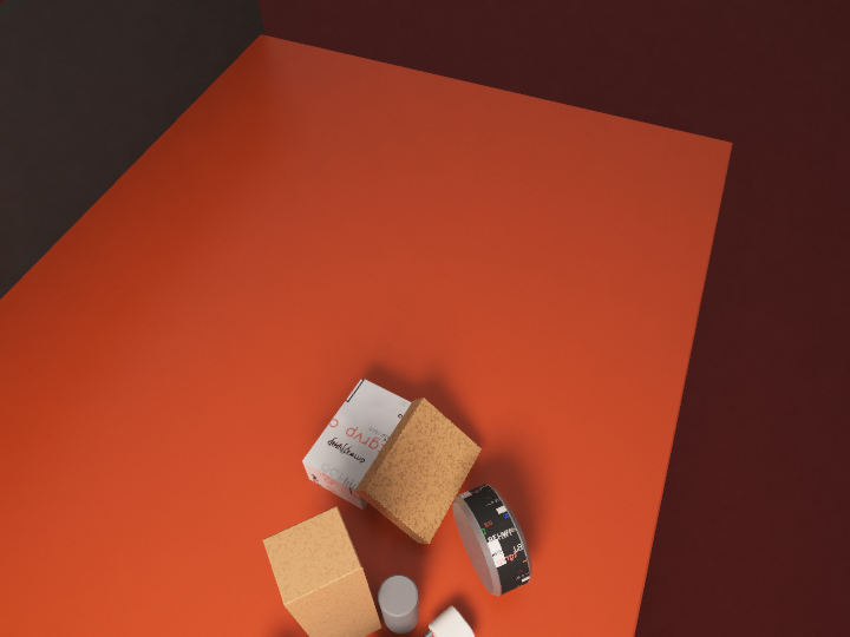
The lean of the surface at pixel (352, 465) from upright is 90°.
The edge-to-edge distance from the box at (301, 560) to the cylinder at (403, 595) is 0.004 m.
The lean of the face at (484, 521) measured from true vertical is 86°.
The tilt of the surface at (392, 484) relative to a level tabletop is 36°.
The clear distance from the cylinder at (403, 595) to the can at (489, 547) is 0.056 m.
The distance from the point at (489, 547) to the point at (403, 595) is 0.074 m.
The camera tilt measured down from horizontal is 54°.
